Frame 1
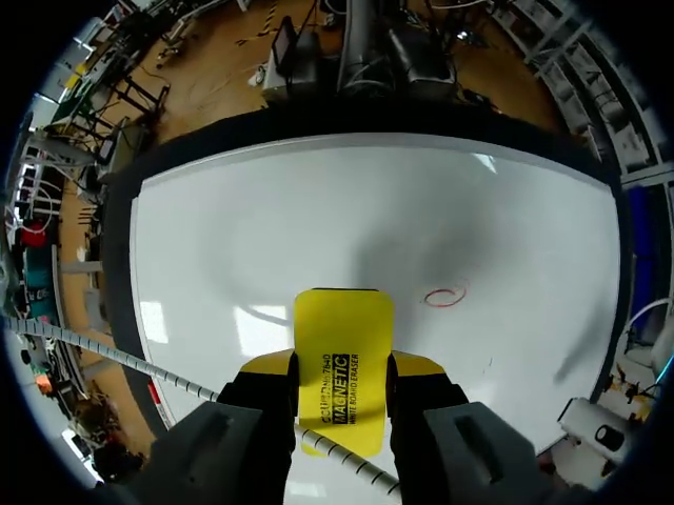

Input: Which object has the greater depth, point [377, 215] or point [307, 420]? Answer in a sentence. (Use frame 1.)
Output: Point [377, 215] is further away.
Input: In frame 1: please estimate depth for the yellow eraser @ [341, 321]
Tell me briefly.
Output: Somewhere near 9.7 cm.
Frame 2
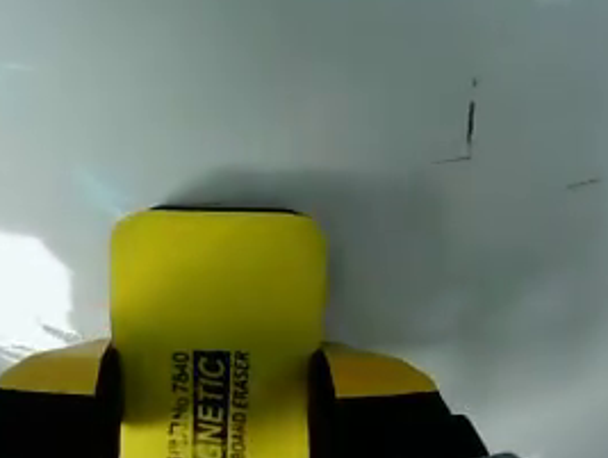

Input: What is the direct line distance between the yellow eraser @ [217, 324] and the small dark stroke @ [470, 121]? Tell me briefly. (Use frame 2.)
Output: Close to 9.2 cm.
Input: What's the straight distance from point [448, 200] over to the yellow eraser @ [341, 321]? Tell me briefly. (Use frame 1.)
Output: About 16.0 cm, straight-line.
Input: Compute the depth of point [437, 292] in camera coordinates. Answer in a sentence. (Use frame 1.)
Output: I'd say 19.0 cm.
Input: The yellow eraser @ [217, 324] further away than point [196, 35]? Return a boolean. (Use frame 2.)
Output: False
